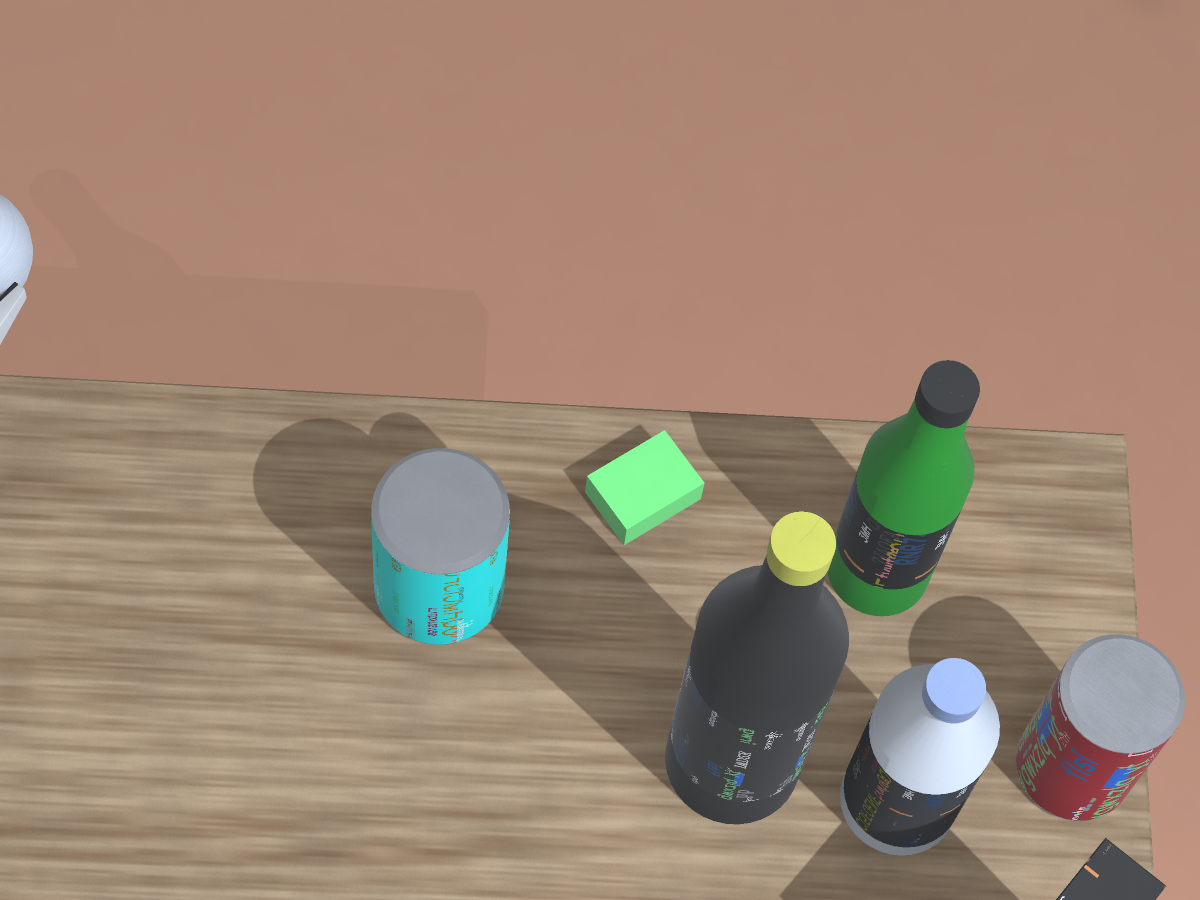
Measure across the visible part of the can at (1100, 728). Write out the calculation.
True size ≈ 6.4 cm
Edge pixels: (1049, 690), (1148, 764)
Size in pixels = √((1148 - 1049)² + (764 - 690)²) = 124 px
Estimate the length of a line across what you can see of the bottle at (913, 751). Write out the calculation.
True size ≈ 6.3 cm
Edge pixels: (865, 727), (976, 782)
Size in pixels = √((976 - 865)² + (782 - 727)²) = 124 px
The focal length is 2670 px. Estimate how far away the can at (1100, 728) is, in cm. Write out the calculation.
Depth = focal length × true size / size in pixels = 2670 × 6.4 / 124 = 137.8 cm
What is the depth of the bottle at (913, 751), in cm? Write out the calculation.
Depth = focal length × true size / size in pixels = 2670 × 6.3 / 124 = 135.7 cm
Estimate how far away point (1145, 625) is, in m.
2.573
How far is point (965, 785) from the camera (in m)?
1.374
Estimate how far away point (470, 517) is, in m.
1.421
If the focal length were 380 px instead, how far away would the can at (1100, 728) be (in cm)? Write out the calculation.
Depth = focal length × true size / size in pixels = 380 × 6.4 / 124 = 19.6 cm
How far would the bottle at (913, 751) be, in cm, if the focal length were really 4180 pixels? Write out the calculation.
Depth = focal length × true size / size in pixels = 4180 × 6.3 / 124 = 212.4 cm
